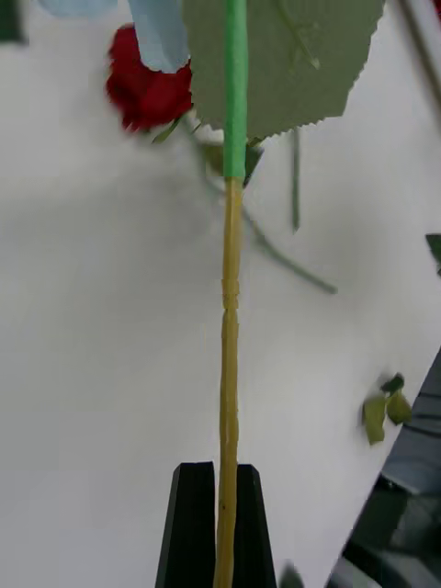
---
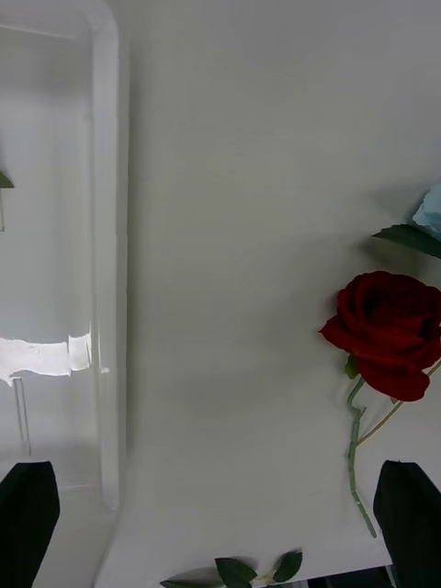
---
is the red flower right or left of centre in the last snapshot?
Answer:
right
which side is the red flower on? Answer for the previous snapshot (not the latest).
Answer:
left
